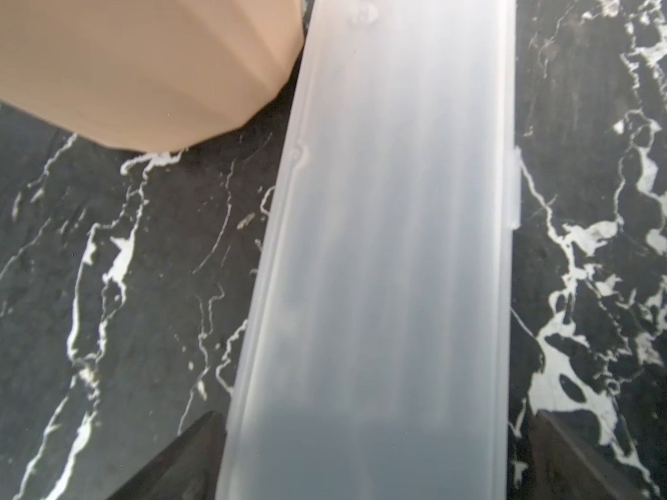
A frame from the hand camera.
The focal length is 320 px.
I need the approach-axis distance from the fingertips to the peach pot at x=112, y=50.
2cm along the approach axis.

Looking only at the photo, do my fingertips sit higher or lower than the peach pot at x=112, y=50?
The fingertips are lower in the photo.

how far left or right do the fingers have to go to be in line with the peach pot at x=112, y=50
6cm to the left, more or less.

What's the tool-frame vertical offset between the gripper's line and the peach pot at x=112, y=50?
That's 9cm up, gripper frame.

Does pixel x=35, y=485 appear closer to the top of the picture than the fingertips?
No.

